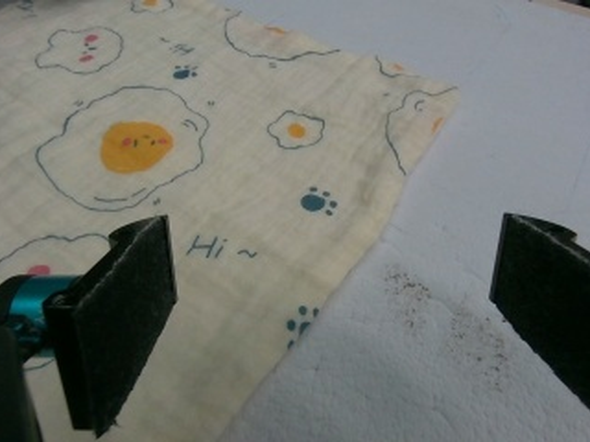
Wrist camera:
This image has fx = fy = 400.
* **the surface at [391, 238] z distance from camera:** 0.163 meters.
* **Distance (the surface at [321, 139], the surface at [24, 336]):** 0.157 meters.
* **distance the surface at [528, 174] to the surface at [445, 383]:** 0.115 meters.
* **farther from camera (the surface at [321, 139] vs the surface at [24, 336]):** The surface at [321, 139].
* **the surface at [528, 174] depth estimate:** 0.189 meters.
